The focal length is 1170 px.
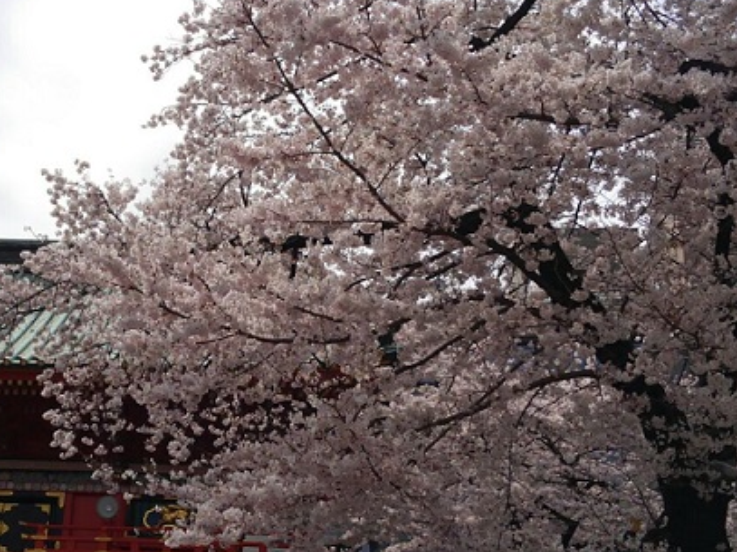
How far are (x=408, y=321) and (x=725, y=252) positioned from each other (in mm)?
2681

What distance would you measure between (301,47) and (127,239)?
2.90 metres

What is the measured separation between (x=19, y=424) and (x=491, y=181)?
8.87 meters

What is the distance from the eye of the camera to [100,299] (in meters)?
11.7

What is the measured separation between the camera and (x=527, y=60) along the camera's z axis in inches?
365

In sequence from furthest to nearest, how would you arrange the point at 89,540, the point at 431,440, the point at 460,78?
the point at 89,540 > the point at 431,440 > the point at 460,78

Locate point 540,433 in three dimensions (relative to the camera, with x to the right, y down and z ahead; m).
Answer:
(1.80, 1.66, 12.49)

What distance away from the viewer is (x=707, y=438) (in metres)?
9.70

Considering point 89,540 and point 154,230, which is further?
point 89,540

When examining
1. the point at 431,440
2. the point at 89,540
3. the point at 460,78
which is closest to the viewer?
the point at 460,78

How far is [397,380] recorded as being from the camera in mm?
10182

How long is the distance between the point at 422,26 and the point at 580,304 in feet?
8.68

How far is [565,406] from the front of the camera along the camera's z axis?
13.5 meters

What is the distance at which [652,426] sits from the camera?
391 inches

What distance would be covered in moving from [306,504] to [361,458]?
2.84 ft

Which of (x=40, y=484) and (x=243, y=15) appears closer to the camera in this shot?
(x=243, y=15)

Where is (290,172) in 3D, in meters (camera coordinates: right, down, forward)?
(-0.69, -0.90, 10.29)

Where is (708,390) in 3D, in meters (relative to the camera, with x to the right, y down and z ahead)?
(2.75, 0.93, 9.78)

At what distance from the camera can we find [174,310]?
1018 cm

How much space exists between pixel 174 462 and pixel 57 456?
246 centimetres

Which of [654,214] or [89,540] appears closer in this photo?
[654,214]

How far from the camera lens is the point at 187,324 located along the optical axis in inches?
392

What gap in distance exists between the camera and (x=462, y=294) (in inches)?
408
